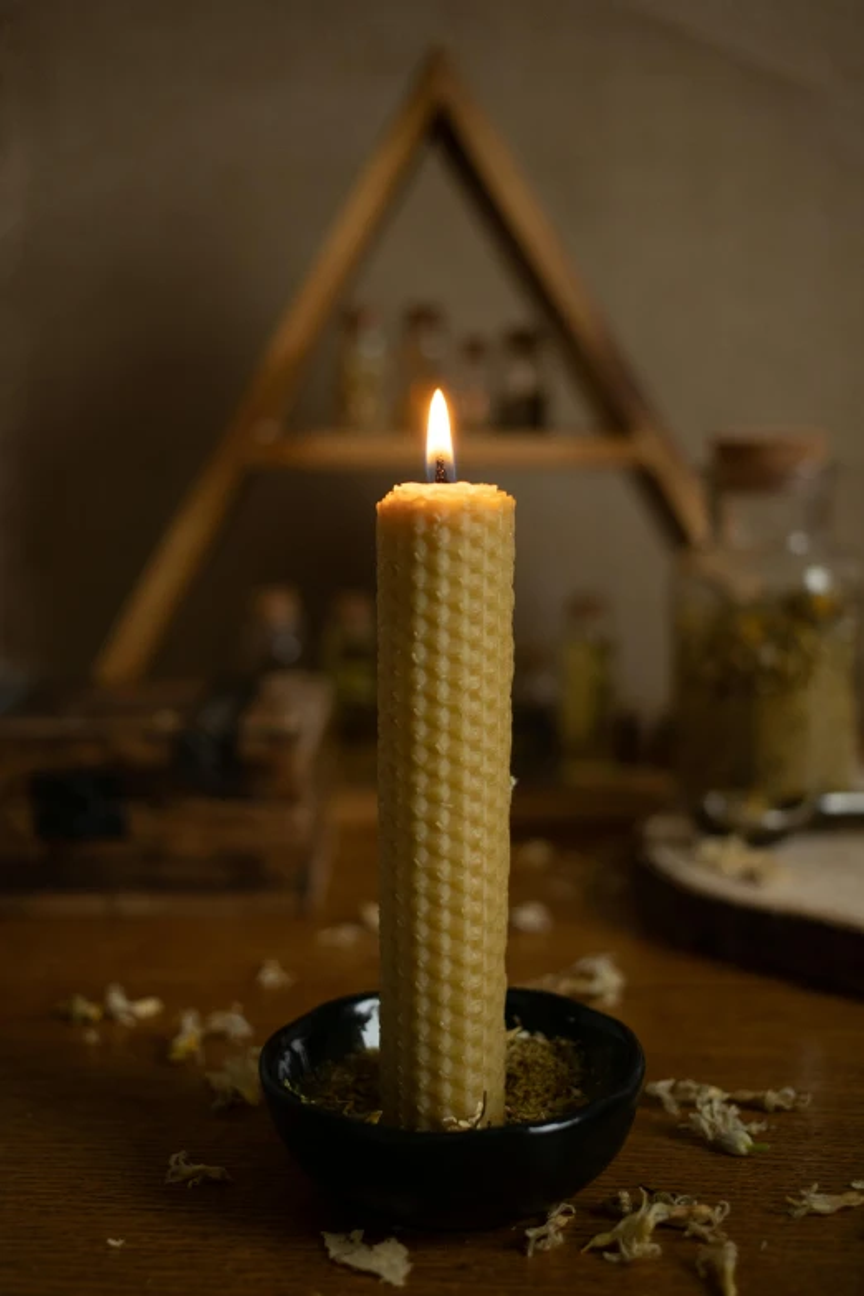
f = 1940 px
From the lens, the cork stopper at pixel 767,459 is about 65.9 cm away.
The actual distance between the cork stopper at pixel 767,459 and the black ceramic bowl at pixel 465,1156 is close to 31.2 cm.
The camera sees the surface at 835,234 at a depth of 82.8 cm.
As the crow flies, the surface at 835,234 to the beeswax candle at pixel 442,798 is 47.5 cm.
From where the picture was taken, the black ceramic bowl is about 42.3 cm away.
Out of the beeswax candle at pixel 442,798 and the surface at 138,1020, closest to the camera is the beeswax candle at pixel 442,798.
